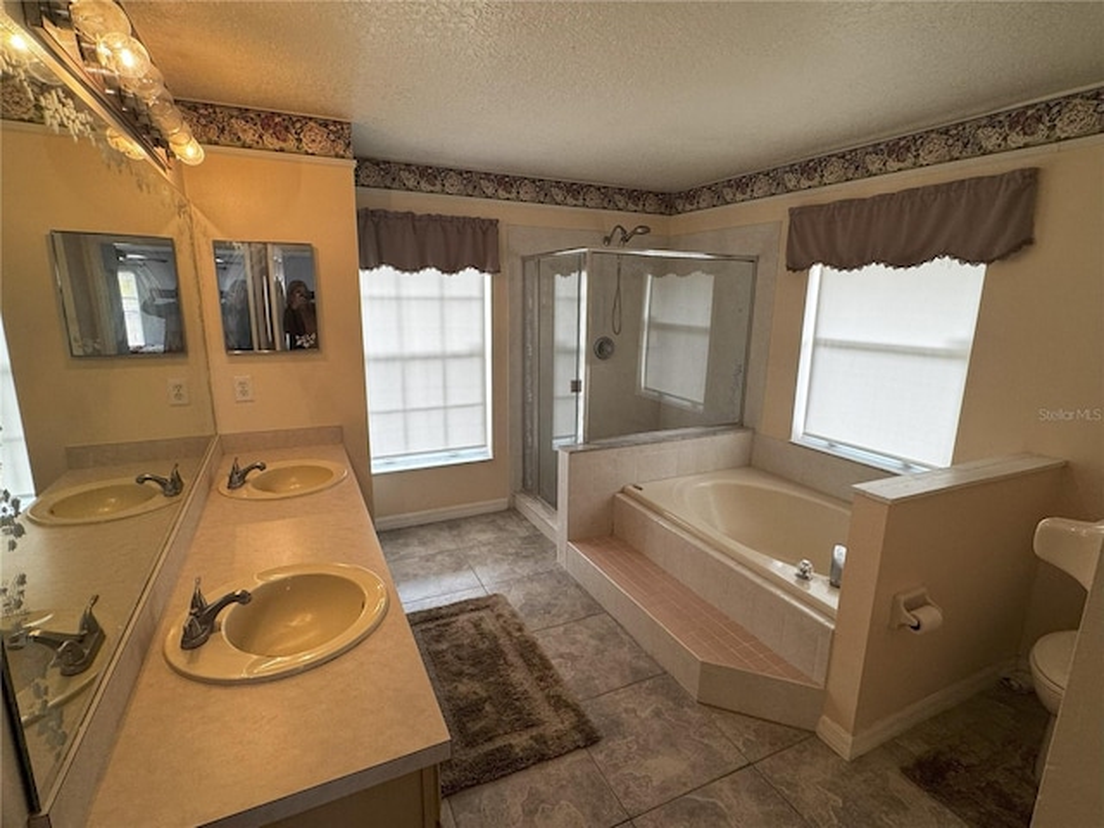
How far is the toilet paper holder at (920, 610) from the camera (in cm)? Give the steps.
Opposite edges: (891, 612), (942, 612)
True span ≈ 17.2 cm
Apparent span = 942 - 891 = 51 px
Focal length ≈ 520 px
Distance from the camera = focal length × true span / apparent span = 520 × 17.2 / 51 = 175.4 cm
